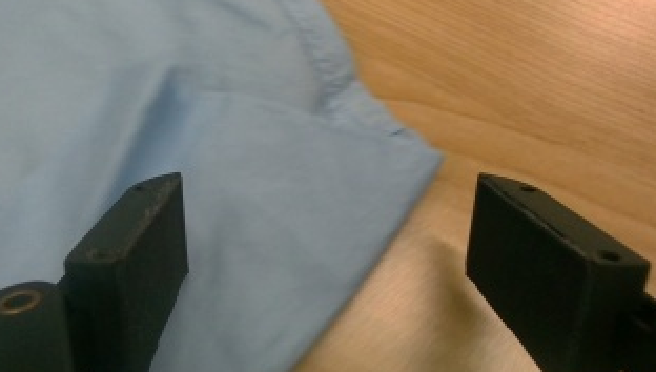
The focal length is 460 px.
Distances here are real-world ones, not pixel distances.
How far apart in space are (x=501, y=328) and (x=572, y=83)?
0.080 m

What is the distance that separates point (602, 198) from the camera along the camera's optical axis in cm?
12.8

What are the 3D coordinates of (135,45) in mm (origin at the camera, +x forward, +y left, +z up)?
(145, 64, 47)

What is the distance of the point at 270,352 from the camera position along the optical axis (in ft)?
0.356

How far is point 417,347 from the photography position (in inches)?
4.32

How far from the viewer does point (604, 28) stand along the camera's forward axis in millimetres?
156

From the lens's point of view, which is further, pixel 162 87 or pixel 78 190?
pixel 162 87

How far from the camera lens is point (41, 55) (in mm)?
145

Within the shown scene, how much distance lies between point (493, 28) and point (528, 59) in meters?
0.016

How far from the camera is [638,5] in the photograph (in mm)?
161

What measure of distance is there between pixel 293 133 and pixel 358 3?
58 mm

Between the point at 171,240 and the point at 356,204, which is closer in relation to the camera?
the point at 171,240

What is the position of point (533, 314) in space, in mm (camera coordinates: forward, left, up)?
(80, -34, -21)

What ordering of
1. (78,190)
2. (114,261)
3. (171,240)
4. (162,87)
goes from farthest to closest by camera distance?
(162,87) > (78,190) > (171,240) > (114,261)

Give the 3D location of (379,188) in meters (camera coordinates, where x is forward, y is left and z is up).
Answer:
(0.128, -0.014, -0.001)

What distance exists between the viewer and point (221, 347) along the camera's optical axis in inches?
4.15

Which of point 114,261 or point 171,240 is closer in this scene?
point 114,261

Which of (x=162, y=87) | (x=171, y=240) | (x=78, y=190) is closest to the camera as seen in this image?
(x=171, y=240)

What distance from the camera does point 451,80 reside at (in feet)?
0.476

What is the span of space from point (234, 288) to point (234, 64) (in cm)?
7.4

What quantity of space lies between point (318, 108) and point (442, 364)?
0.255ft

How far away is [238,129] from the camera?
135mm

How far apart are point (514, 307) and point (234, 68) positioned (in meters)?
0.106
